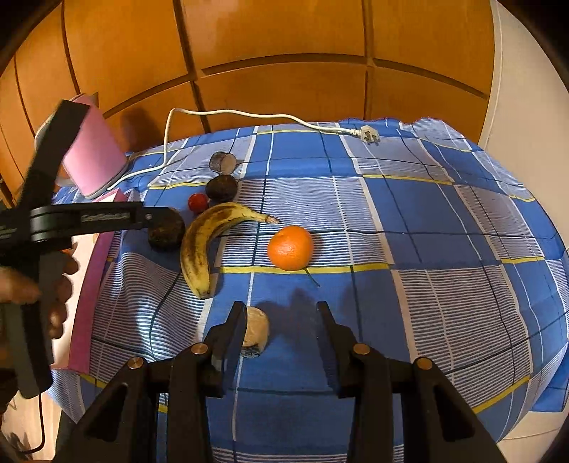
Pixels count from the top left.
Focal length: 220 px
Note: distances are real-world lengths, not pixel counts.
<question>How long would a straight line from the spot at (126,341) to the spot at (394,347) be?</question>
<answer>Roughly 24.1 centimetres in a straight line.</answer>
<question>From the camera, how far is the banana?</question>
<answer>The depth is 20.7 centimetres.</answer>
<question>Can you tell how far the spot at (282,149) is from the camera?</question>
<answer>About 35.2 centimetres from the camera.</answer>
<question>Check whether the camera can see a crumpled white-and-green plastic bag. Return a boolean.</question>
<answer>False</answer>
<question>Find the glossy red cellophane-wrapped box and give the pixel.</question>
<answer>I don't see a glossy red cellophane-wrapped box.</answer>
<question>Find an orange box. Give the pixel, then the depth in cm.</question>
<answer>This image doesn't seem to have an orange box in it.</answer>
